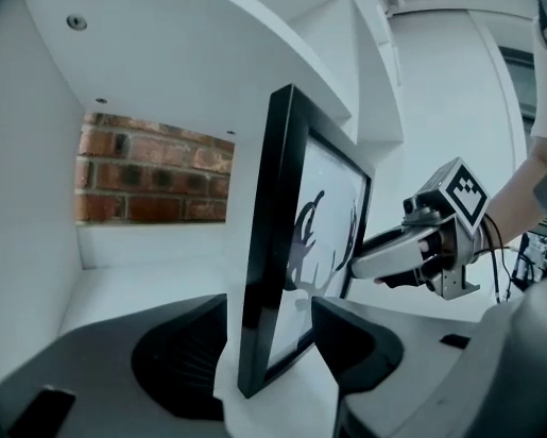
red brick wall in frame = 1
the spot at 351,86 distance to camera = 12.5 cm
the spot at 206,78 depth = 9.9 cm
